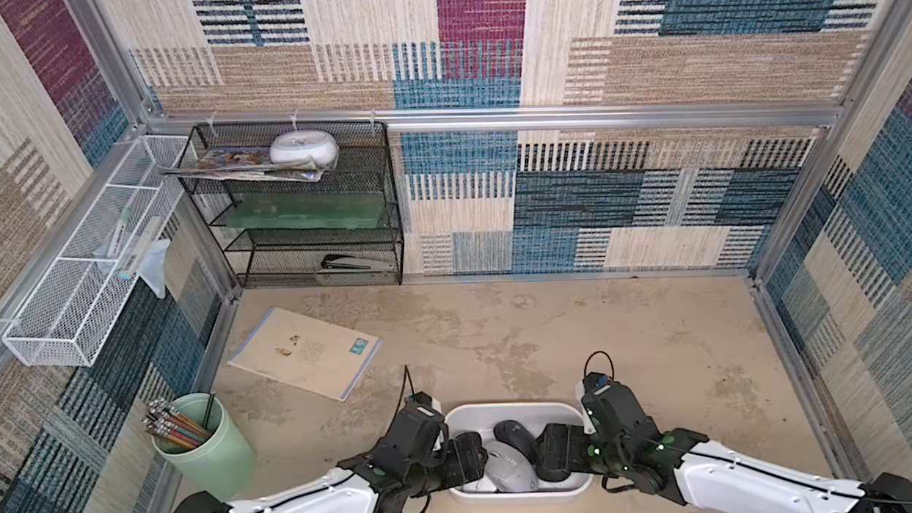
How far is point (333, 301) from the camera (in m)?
1.194
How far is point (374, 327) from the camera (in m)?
1.150
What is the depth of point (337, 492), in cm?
59.1
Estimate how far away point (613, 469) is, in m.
0.739
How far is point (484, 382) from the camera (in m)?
1.054
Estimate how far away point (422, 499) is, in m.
0.781
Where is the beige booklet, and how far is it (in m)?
(314, 356), 1.097 m
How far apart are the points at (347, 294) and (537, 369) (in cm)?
44.3
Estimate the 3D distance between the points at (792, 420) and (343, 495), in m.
0.826
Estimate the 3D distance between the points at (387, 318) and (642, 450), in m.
0.639
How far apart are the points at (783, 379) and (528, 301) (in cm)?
51.4
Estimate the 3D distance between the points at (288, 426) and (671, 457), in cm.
67.6
